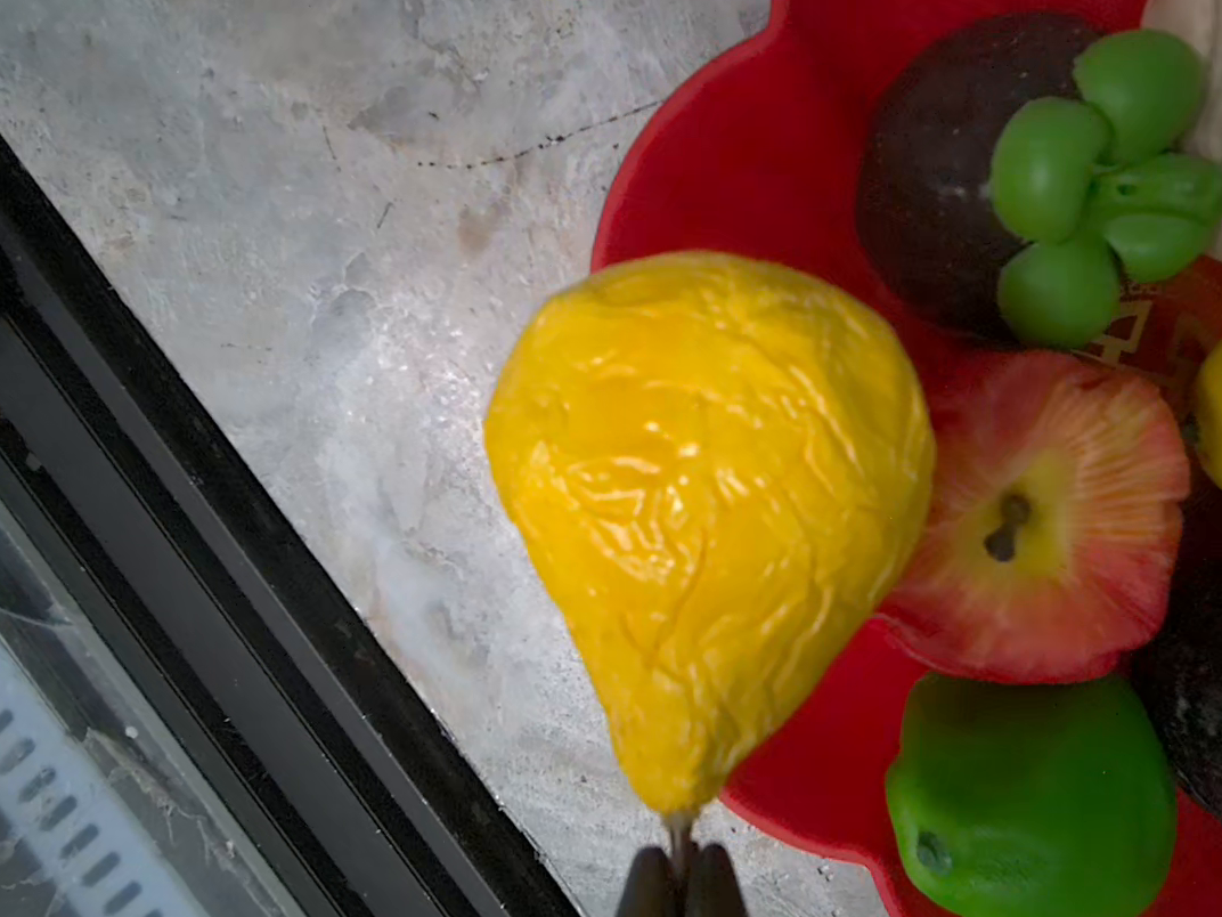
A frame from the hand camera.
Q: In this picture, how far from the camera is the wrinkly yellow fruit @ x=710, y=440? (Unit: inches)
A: 3.1 in.
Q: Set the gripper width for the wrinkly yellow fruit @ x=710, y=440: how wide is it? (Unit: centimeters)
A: 4.5 cm.
